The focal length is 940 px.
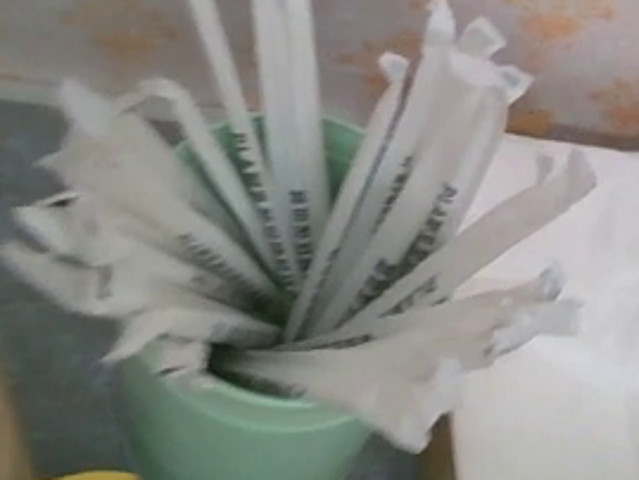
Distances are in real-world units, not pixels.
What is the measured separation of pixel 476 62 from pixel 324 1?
0.213 m

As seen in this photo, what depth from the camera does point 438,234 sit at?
0.969 feet

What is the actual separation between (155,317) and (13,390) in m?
0.198

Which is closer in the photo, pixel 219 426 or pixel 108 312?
pixel 108 312

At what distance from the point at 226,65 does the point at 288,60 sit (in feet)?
0.064

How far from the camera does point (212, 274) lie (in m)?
0.305

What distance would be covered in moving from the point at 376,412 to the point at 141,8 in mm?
301

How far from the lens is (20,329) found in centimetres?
43.2

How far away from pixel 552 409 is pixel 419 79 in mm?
188

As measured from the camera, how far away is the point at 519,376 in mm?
412

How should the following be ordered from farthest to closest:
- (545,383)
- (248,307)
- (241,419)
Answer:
1. (545,383)
2. (248,307)
3. (241,419)

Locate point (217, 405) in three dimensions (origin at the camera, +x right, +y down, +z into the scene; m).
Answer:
(-0.029, 0.048, 0.281)

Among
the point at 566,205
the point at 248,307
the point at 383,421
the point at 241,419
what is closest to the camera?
the point at 383,421

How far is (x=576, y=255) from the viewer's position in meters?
0.448

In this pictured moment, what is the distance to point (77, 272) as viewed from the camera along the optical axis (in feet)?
0.745

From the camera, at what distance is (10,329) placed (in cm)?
43.1

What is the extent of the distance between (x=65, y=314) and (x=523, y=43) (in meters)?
0.262

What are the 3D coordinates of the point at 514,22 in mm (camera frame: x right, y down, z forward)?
(99, -111, 462)

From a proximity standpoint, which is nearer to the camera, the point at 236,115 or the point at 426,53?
the point at 426,53

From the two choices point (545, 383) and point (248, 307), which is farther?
point (545, 383)

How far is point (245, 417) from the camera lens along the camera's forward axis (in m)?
0.282

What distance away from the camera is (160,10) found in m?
0.466

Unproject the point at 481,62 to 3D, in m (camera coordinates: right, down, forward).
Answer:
(0.046, -0.050, 0.259)
